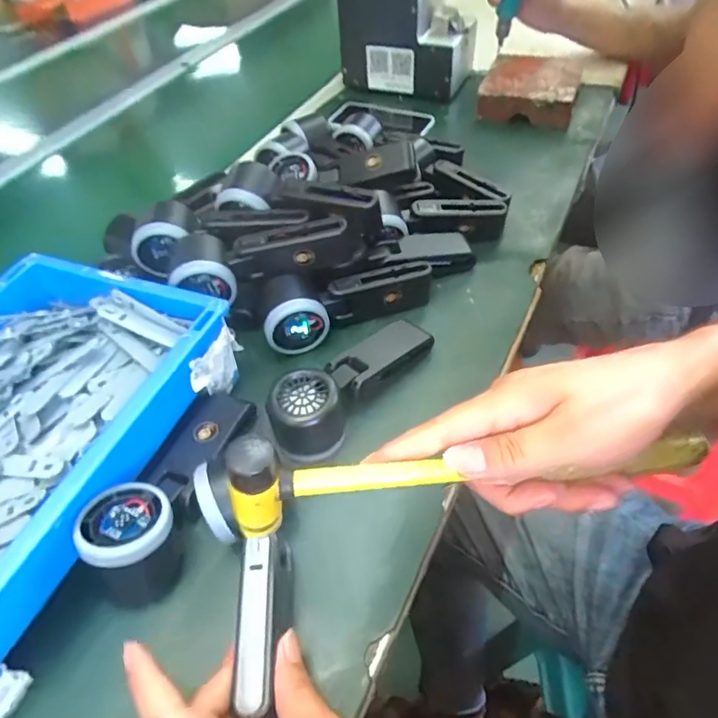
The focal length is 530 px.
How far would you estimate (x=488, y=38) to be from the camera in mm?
894

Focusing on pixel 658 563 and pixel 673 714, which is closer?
pixel 673 714

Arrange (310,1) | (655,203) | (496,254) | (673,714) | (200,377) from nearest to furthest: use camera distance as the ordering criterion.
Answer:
(673,714) < (200,377) < (496,254) < (655,203) < (310,1)

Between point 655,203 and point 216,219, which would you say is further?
point 655,203

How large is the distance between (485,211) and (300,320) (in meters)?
0.249

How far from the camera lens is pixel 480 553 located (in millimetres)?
623

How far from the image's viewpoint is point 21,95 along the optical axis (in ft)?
4.280

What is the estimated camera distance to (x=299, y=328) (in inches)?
18.85

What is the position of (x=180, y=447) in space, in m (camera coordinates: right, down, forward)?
(-0.137, 0.067, 0.405)

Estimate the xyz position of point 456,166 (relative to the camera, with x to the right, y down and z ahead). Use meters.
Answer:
(0.118, -0.232, 0.637)

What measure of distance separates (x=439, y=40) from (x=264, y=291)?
1.856ft

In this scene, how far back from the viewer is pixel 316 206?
50.5cm

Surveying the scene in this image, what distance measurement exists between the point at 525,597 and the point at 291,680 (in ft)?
1.216

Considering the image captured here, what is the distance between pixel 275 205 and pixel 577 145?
451 millimetres

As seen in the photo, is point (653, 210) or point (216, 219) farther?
point (653, 210)

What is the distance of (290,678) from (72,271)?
1.219ft

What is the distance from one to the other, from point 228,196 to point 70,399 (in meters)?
0.237

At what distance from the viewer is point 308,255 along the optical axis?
1.571 ft

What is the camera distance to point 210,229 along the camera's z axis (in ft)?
1.644

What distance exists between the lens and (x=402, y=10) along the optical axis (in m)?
0.921

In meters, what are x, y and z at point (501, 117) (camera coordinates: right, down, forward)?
(0.206, -0.350, 0.767)

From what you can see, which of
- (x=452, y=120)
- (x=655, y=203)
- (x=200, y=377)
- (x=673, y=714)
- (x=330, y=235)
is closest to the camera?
(x=673, y=714)

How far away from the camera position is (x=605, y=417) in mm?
259
